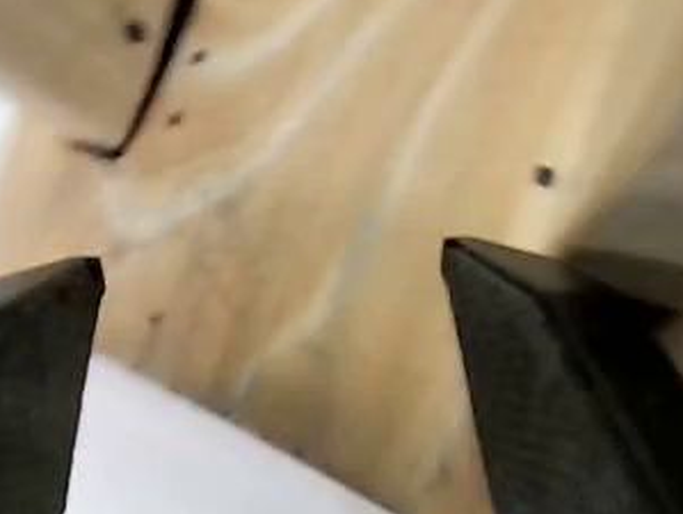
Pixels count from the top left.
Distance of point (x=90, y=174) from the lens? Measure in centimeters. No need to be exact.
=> Roughly 14 cm from the viewpoint.
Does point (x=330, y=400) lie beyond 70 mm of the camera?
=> Yes.
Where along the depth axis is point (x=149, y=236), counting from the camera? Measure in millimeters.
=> I'd estimate 133 mm.
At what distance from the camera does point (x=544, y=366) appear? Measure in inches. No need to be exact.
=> The camera is 3 in from point (x=544, y=366).
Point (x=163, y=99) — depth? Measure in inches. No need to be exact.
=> That's 6 in.
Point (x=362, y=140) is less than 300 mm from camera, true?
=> Yes.
